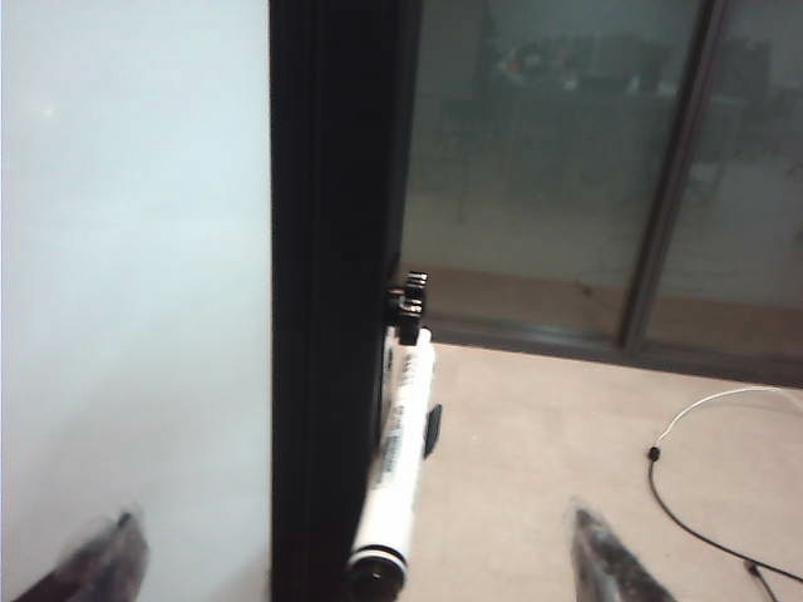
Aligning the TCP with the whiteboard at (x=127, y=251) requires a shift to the left.
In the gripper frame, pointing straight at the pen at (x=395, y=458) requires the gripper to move down.
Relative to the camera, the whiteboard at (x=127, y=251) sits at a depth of 0.178 m.
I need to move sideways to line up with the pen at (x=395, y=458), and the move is 0.004 m right.
